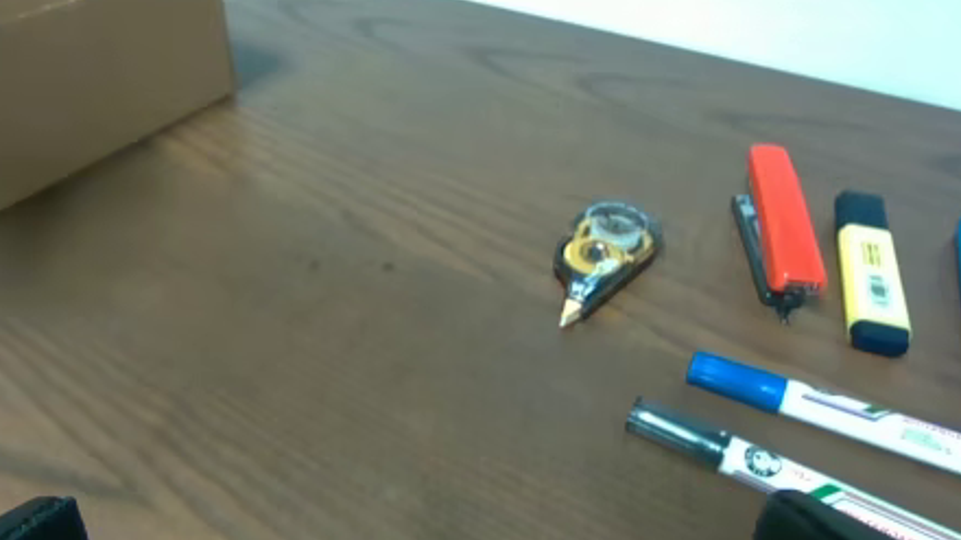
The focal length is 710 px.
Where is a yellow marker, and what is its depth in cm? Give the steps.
Position in the image: (876, 304)
Edge pixels: (841, 277), (898, 269)
Span in pixels = sqrt((898 - 841)^2 + (277 - 269)^2) = 58 px
Actual span ≈ 2.7 cm
Distance from the camera = focal length * actual span / span in pixels = 710 * 2.7 / 58 = 33.1 cm
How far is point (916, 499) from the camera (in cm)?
26.8
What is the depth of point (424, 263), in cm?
37.2
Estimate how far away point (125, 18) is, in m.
0.410
